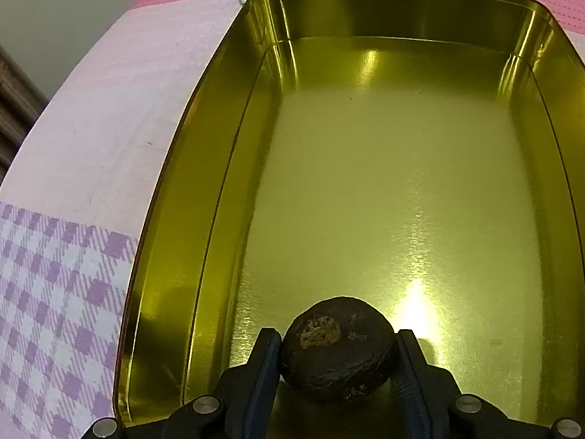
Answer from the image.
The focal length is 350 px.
How wide must the gripper open to fit around the dark wrinkled fruit at [337, 353]? Use millimeters.
35 mm
How far off is the dark wrinkled fruit at [337, 353] from whoever took this picture? Use millimeters.
103 mm
